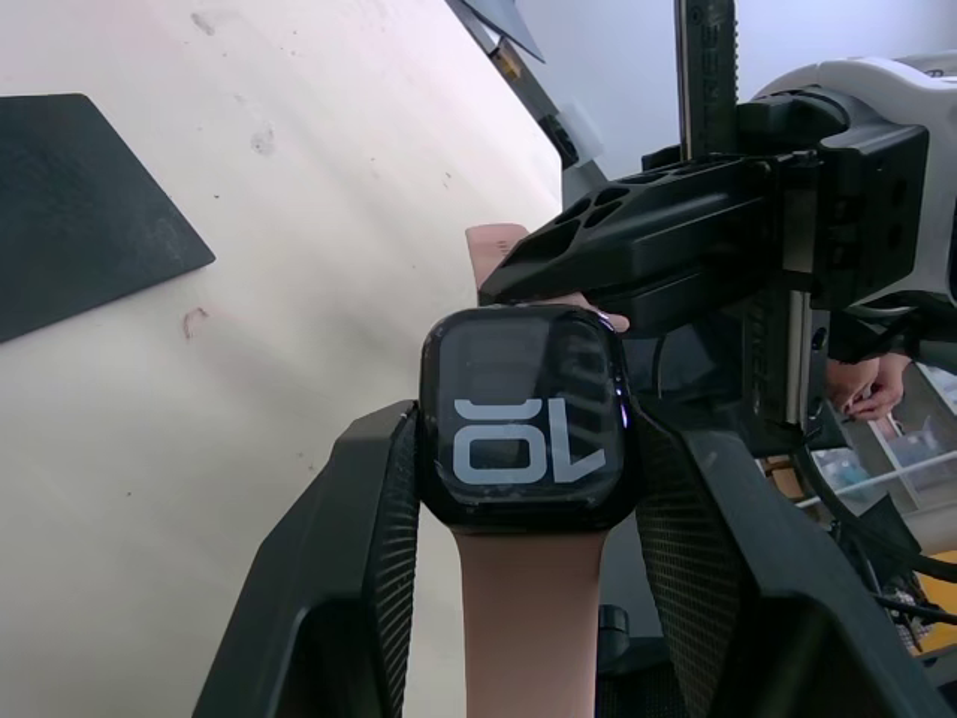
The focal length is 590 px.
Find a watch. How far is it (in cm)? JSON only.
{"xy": [527, 448], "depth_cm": 8.8}
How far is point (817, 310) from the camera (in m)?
0.133
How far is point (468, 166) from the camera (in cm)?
41.1
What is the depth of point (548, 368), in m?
0.095
